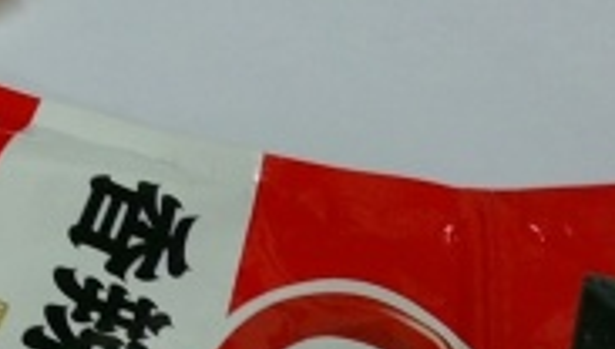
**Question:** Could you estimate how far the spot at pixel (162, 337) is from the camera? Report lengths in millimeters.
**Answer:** 144 millimeters.

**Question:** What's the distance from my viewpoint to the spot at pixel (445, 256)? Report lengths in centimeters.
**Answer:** 17.2 centimeters.

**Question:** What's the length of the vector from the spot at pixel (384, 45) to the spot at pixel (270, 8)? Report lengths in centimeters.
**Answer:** 3.7 centimeters.

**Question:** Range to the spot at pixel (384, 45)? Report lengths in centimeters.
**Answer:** 23.0 centimeters.

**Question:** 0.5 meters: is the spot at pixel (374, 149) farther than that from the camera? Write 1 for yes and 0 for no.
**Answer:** 0

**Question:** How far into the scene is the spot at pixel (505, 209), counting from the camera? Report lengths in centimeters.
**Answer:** 18.3 centimeters.

